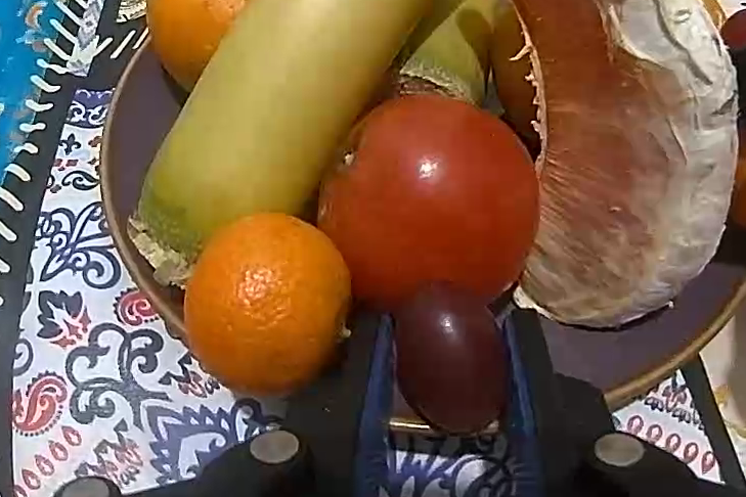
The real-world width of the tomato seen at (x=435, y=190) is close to 4.5cm.
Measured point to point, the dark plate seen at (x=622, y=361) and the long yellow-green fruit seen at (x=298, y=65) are 9.4cm apart.
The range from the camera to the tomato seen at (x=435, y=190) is 12.1cm.
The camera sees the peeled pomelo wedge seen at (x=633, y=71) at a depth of 11.6cm.
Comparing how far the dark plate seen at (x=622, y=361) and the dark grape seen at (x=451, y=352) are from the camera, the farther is the dark plate.
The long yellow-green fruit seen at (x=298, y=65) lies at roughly 12.8cm from the camera.
